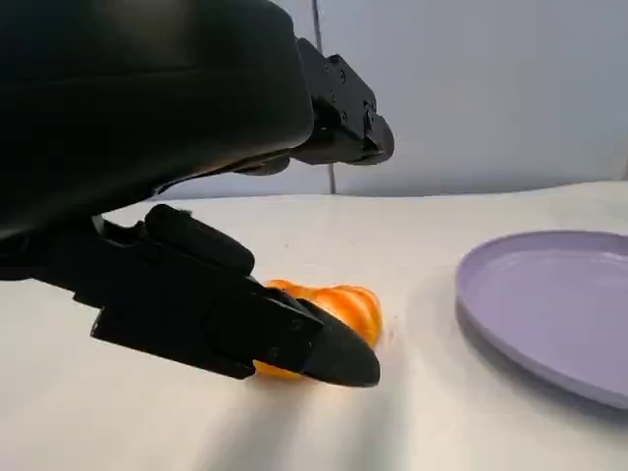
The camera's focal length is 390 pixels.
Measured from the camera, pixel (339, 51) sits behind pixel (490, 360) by 9.2 in.
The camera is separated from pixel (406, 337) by 10.9 in.
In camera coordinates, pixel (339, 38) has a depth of 18.5 in.
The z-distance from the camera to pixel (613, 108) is 18.3 in.
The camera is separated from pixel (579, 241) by 13.2 in.
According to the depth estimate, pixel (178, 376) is 10.3 in from the camera.
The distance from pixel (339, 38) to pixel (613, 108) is 13.6 in.
